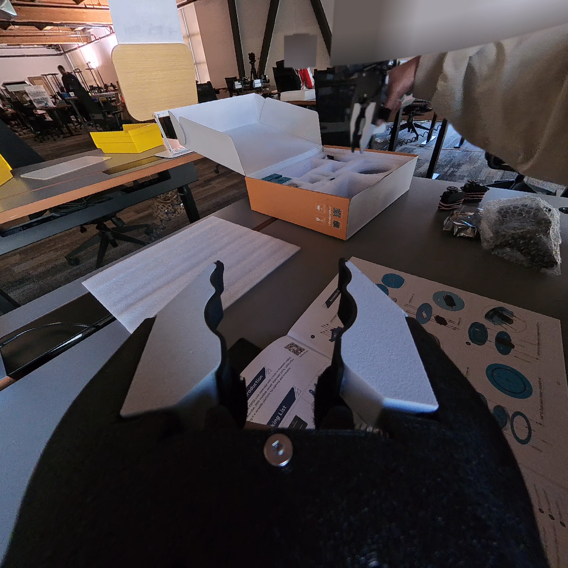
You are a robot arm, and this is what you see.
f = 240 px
How do the spot at x=399, y=435 and the open orange box at pixel x=295, y=206 compare, which is closer to the camera?
the spot at x=399, y=435

Can you tell how far the white foam sheet at pixel x=190, y=270 is from the camera? A rough figure will do.
~45 cm

What's the distance from my viewpoint to the foil bag at pixel x=461, y=219? A rough figure will do.
~47 cm

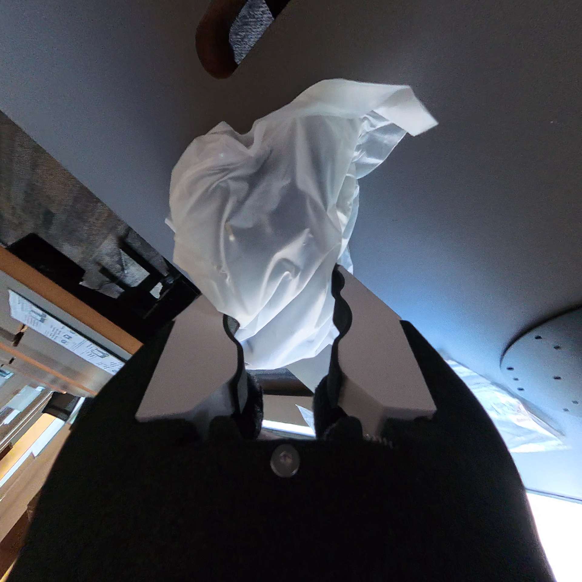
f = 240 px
How do the spot at x=512, y=301 and the spot at x=100, y=57 compare, which is closer to the camera?
the spot at x=100, y=57

Can you tell how far the grey table at pixel x=472, y=188 is from the camera? A rough figure will do.
~11 cm

What's the distance from my viewpoint to the spot at x=490, y=302? A rough figure will do.
~15 cm

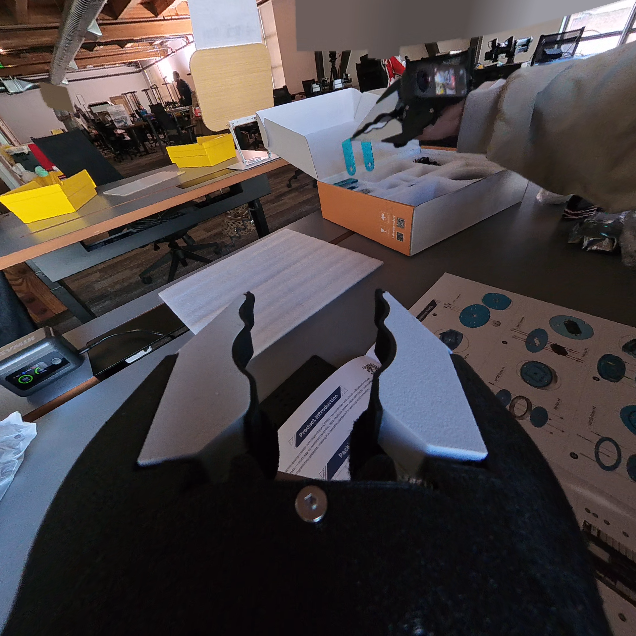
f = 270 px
How do the white foam sheet at pixel x=275, y=268 and the white leaflet at pixel x=320, y=420 compare, which is closer to the camera?
the white leaflet

Can you tell how far the bracket at pixel x=348, y=156 is from the camera? A rough figure will do.
~53 cm

What's the distance from my viewpoint to the black phone at pixel x=117, y=351? A rough figure will do.
~40 cm

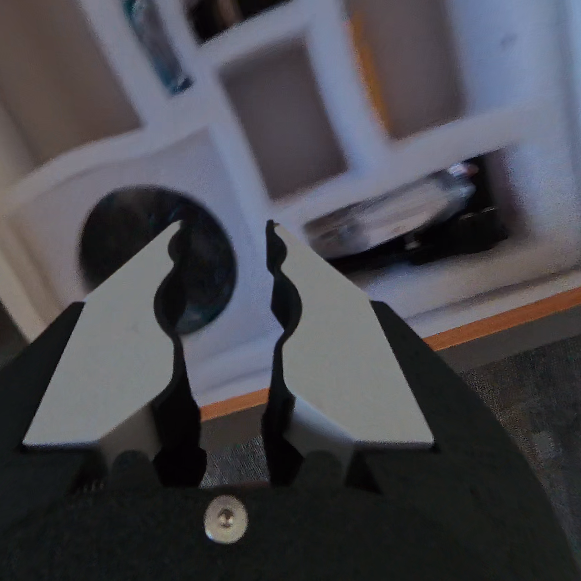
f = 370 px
Can you tell how far the spot at x=185, y=402 is from the camera? A rough figure will do.
~8 cm

What's the distance from my viewpoint to the black servo at pixel x=241, y=2? A rough figure will do.
~15 cm

